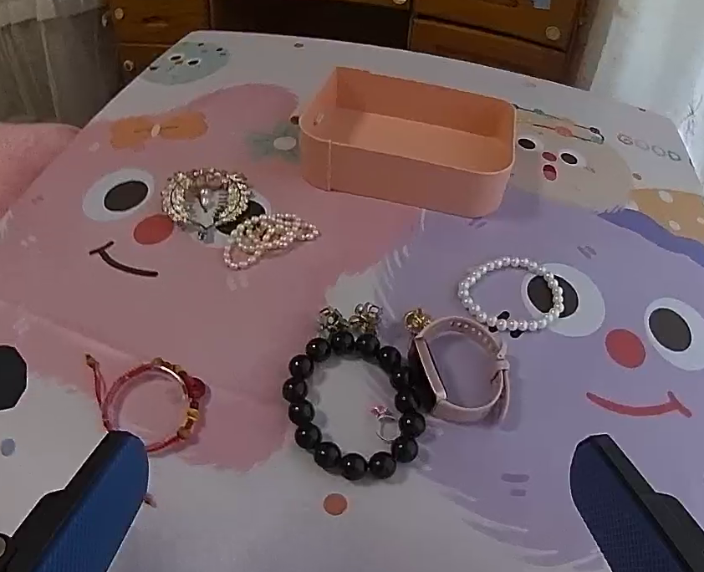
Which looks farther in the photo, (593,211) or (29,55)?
(29,55)

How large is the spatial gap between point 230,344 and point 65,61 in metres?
1.358

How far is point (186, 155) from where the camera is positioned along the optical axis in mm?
460

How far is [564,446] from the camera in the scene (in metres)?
0.288

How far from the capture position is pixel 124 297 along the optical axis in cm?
35.2

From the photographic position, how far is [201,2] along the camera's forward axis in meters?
1.096

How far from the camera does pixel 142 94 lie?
21.19 inches

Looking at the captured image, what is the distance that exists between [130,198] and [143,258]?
7.9 centimetres

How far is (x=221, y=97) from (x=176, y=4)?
833 millimetres

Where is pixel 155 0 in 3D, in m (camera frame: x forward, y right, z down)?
(1.115, -0.510, -0.743)

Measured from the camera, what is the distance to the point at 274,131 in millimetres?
485

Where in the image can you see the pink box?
[404, 150]

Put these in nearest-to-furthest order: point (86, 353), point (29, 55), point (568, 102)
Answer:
point (86, 353), point (568, 102), point (29, 55)

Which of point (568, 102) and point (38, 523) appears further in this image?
point (568, 102)

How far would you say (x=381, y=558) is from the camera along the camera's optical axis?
0.811 feet

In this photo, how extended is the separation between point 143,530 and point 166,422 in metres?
0.070

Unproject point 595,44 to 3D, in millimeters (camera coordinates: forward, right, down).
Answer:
(713, 401, -401)

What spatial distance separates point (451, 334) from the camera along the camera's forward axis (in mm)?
339
